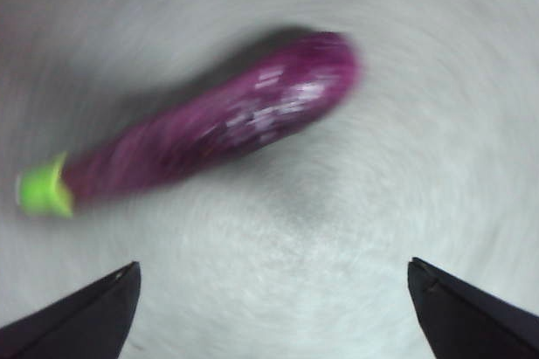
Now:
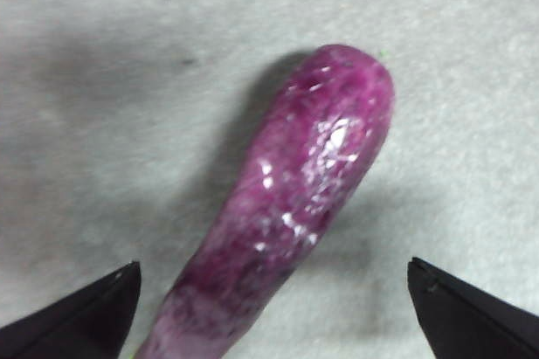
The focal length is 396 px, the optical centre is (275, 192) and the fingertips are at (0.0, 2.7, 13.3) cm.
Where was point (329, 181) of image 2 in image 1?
[297, 108]
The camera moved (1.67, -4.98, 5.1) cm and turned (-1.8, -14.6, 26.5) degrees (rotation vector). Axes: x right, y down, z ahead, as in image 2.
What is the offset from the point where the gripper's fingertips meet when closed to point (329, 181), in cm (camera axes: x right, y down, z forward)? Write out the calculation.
Same point in image 1: (297, 108)
Lens distortion: small
Corrected for the turn = (297, 108) rotated by (1.8, 14.6, -26.5) degrees = (353, 68)
Disparity in y = 68 - 181 = -113 px
Pixels from centre = 68 - 192 = -124 px
Depth = (focal length * move down - pixels from centre * move ahead) / disparity = (396 * (-4.98) - (-124) * 5.1) / (-113) = (-1972.08 - (-632.4)) / (-113) = -1339.68 / (-113) = 11.9 cm
Right of the camera = (x - centre x) * depth / focal length = (329 - 275) * 11.9 / 396 = 1.6 cm
Down from the camera = (y - centre y) * depth / focal length = (181 - 192) * 11.9 / 396 = -0.3 cm
From the fingertips = (right, down, depth) - fingertips = (1.6, -0.3, 11.9) - (0.0, 2.7, 13.3) = (1.6, -3.0, -1.4) cm
Between the fingers? no
